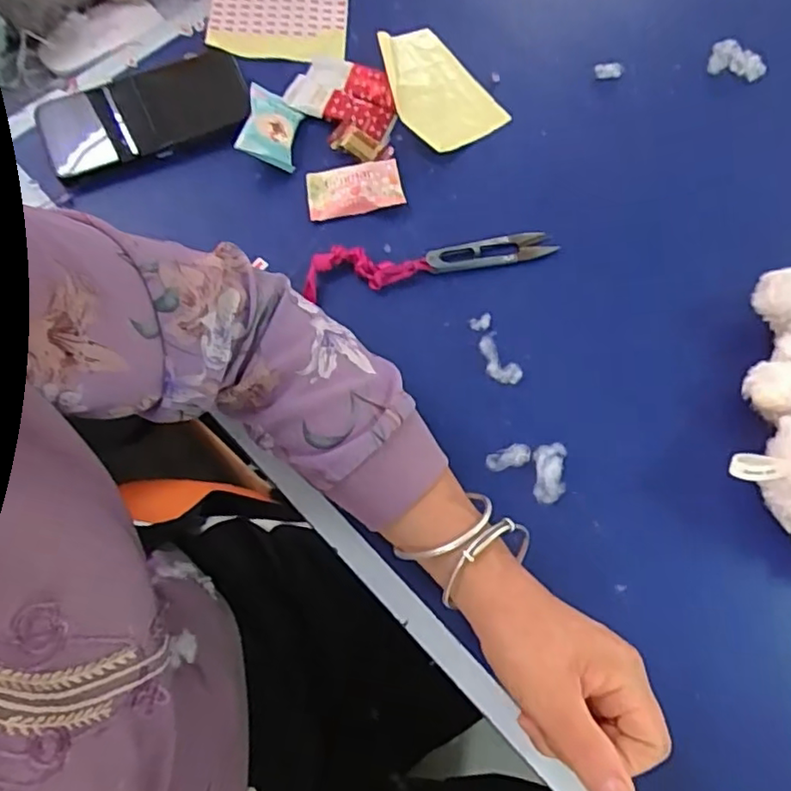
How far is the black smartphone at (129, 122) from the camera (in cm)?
51.9
